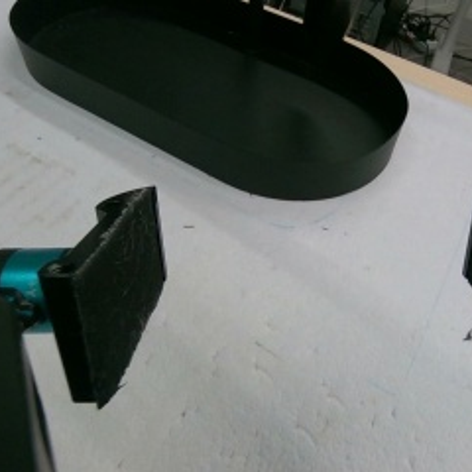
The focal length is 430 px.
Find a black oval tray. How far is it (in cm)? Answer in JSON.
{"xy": [244, 89], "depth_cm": 31.8}
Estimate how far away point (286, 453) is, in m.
0.16
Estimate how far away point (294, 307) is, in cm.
20.6
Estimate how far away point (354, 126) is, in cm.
30.3
